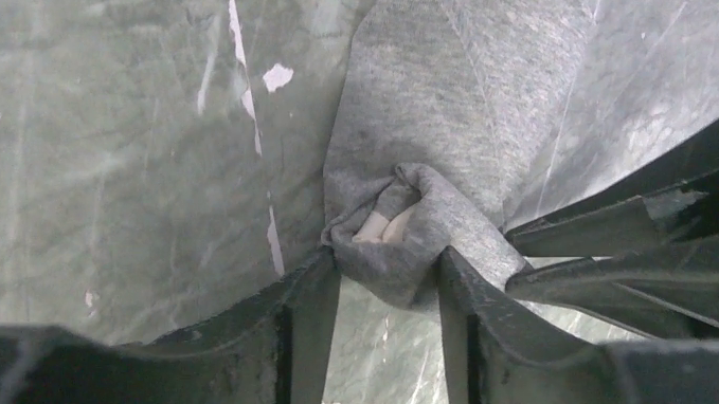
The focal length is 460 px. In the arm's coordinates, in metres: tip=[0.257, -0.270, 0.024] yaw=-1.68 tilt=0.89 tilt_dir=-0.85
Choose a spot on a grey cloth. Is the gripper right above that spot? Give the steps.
Grey cloth: pixel (469, 41)
Going straight down, the gripper lands at: (385, 250)
Error right in the image ≈ 0.037 m
Error up in the image ≈ 0.066 m
Image right, in the arm's axes = (cos(yaw), sin(yaw)) = (cos(-1.68), sin(-1.68)) = (-0.109, -0.994)
Image up, in the arm's axes = (-sin(yaw), cos(yaw)) = (0.994, -0.109)
Move = error right · image right + error up · image up = 0.037 · (-0.109, -0.994) + 0.066 · (0.994, -0.109) = (0.062, -0.044) m
New position = tip + move = (0.257, -0.270) + (0.062, -0.044) = (0.319, -0.314) m
Length of the move = √(0.062² + (-0.044)²) = 0.076 m
Lined up (within 0.02 m)? 0.076 ≥ 0.02, so no
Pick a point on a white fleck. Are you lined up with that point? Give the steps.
White fleck: pixel (279, 75)
Going straight down, the gripper lands at: (385, 250)
Error right in the image ≈ -0.028 m
Error up in the image ≈ 0.055 m
Image right, in the arm's axes = (cos(yaw), sin(yaw)) = (cos(-1.68), sin(-1.68)) = (-0.109, -0.994)
Image up, in the arm's axes = (-sin(yaw), cos(yaw)) = (0.994, -0.109)
Move = error right · image right + error up · image up = -0.028 · (-0.109, -0.994) + 0.055 · (0.994, -0.109) = (0.058, 0.022) m
New position = tip + move = (0.257, -0.270) + (0.058, 0.022) = (0.315, -0.248) m
Length of the move = √(0.058² + 0.022²) = 0.062 m
Lined up (within 0.02 m)? 0.062 ≥ 0.02, so no
